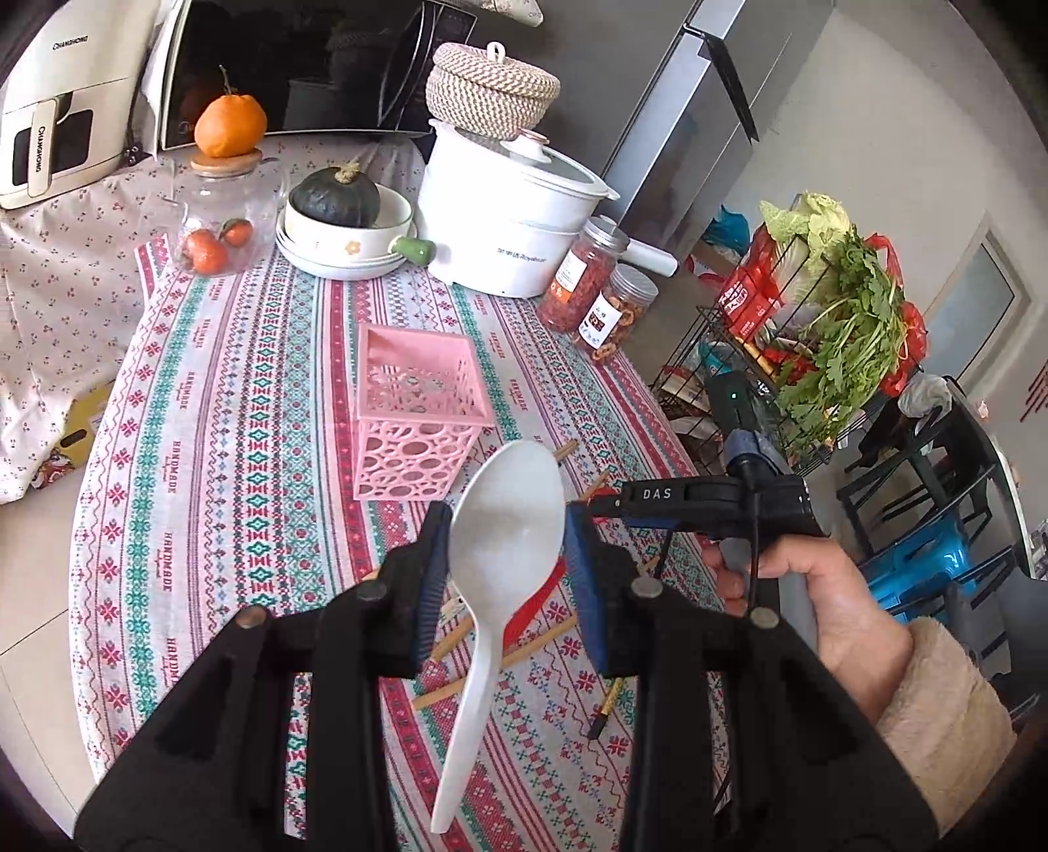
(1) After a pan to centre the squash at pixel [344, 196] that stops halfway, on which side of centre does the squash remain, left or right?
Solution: left
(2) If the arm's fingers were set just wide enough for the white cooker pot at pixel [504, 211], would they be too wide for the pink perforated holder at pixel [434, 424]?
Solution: yes
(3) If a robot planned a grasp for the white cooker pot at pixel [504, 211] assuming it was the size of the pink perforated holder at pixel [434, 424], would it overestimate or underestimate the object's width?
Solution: underestimate
